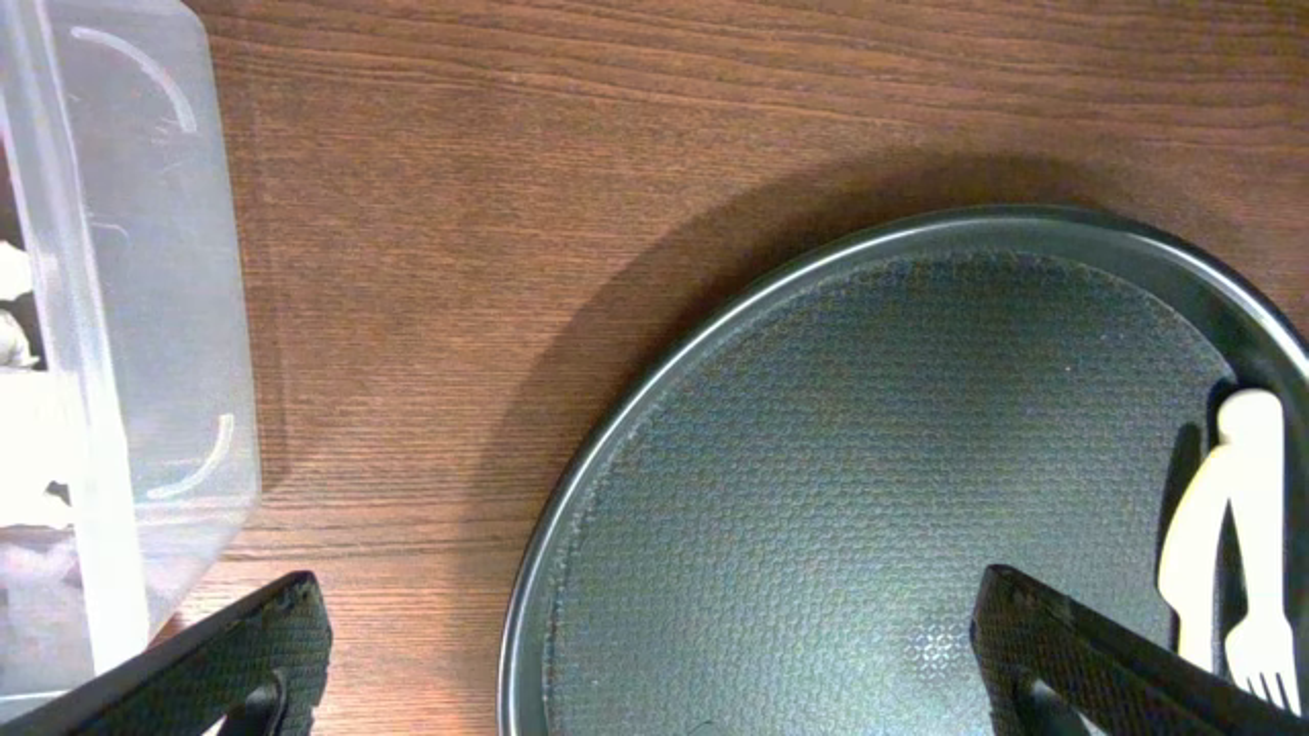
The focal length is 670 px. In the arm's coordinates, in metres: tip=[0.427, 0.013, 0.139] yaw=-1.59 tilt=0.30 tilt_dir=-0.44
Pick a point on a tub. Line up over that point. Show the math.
Tub: at (123, 307)
Spot straight below the gripper: (600, 388)
Offset right in the picture ≈ -0.141 m
Offset up in the picture ≈ 0.032 m
Picture right, in the arm's axes = (cos(yaw), sin(yaw)) = (cos(-1.59), sin(-1.59)) = (-0.019, -1.000)
Picture up, in the arm's axes = (-sin(yaw), cos(yaw)) = (1.000, -0.019)
Move = offset right × picture right + offset up × picture up = -0.141 × (-0.019, -1.000) + 0.032 × (1.000, -0.019) = (0.035, 0.140) m
Goal = tip + move = (0.427, 0.013) + (0.035, 0.140) = (0.462, 0.153) m
Distance to move = √(0.035² + 0.140²) = 0.144 m
Lined up before moving (within 0.02 m)? 0.144 ≥ 0.02, so no
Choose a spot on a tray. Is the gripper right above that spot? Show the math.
Tray: at (923, 471)
Spot straight below the gripper: (600, 388)
Offset right in the picture ≈ 0.130 m
Offset up in the picture ≈ -0.037 m
Picture right, in the arm's axes = (cos(yaw), sin(yaw)) = (cos(-1.59), sin(-1.59)) = (-0.019, -1.000)
Picture up, in the arm's axes = (-sin(yaw), cos(yaw)) = (1.000, -0.019)
Move = offset right × picture right + offset up × picture up = 0.130 × (-0.019, -1.000) + (-0.037) × (1.000, -0.019) = (-0.039, -0.129) m
Goal = tip + move = (0.427, 0.013) + (-0.039, -0.129) = (0.388, -0.116) m
Distance to move = √((-0.039)² + (-0.129)²) = 0.135 m
Lined up (within 0.02 m)? 0.135 ≥ 0.02, so no
